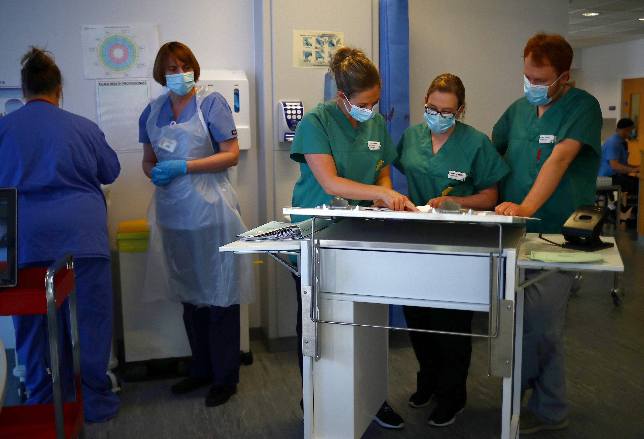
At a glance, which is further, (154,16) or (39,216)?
(154,16)

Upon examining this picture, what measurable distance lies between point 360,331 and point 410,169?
29.7 inches

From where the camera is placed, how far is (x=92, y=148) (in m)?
2.16

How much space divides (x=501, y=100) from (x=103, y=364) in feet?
9.07

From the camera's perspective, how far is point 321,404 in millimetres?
1643

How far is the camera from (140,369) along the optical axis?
102 inches

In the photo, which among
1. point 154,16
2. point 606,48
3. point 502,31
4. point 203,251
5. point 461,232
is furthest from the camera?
point 606,48

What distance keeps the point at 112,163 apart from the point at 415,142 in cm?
132

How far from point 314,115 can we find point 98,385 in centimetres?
146

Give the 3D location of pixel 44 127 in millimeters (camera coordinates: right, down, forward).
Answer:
(-1082, -357, 2021)

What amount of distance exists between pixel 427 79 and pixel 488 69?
453 millimetres

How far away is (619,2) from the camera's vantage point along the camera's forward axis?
20.4 feet

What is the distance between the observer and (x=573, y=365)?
104 inches

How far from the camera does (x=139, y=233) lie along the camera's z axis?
8.32 feet

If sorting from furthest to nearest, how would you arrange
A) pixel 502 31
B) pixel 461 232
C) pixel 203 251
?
pixel 502 31, pixel 203 251, pixel 461 232

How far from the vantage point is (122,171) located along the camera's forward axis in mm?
2834

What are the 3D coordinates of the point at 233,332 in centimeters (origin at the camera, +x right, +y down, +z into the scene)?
(-41, 52, 241)

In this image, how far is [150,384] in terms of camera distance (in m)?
2.55

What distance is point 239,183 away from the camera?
2969 millimetres

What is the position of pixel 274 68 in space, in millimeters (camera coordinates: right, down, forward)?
(-249, -790, 2701)

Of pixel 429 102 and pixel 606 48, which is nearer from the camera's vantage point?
pixel 429 102

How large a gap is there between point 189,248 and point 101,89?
1.09 meters
